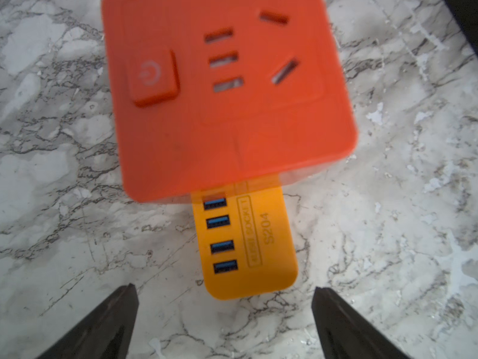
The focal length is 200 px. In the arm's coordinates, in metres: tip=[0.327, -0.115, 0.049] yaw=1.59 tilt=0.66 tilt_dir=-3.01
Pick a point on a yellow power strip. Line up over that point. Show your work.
Yellow power strip: pixel (243, 228)
Spot straight below the gripper: (224, 289)
Gap right in the image: about 0.011 m
Gap up in the image: about 0.029 m
Image right, in the arm's axes = (cos(yaw), sin(yaw)) = (cos(1.59), sin(1.59)) = (-0.019, 1.000)
Image up, in the arm's axes = (-sin(yaw), cos(yaw)) = (-1.000, -0.019)
Move = gap right * image right + gap up * image up = 0.011 * (-0.019, 1.000) + 0.029 * (-1.000, -0.019) = (-0.029, 0.010) m
Goal = tip + move = (0.327, -0.115) + (-0.029, 0.010) = (0.298, -0.105) m
Length of the move = sqrt((-0.029)^2 + 0.010^2) = 0.031 m
Lined up before moving (within 0.02 m)? 0.031 >= 0.02, so no
